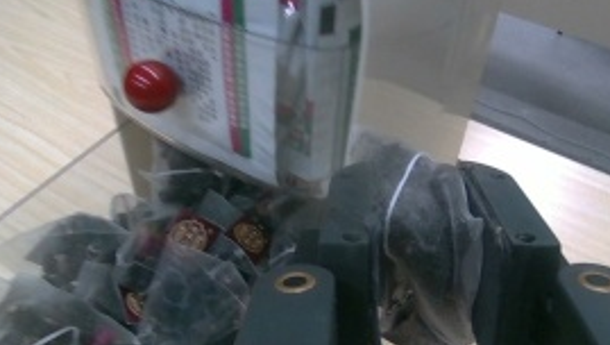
[INFO] the surface at (307, 207) depth (from camera): 21.7 centimeters
[INFO] the surface at (80, 287) distance from the surface at (520, 80): 179.6 centimeters
[INFO] distance the surface at (78, 255) to the surface at (270, 35): 13.6 centimeters
[INFO] foreground pick, the surface at (80, 287) vs the surface at (536, 130): the surface at (80, 287)
[INFO] farthest of the surface at (78, 255) and the surface at (270, 35): the surface at (78, 255)
[INFO] the surface at (91, 289) distance from the surface at (536, 130): 155.3 centimeters
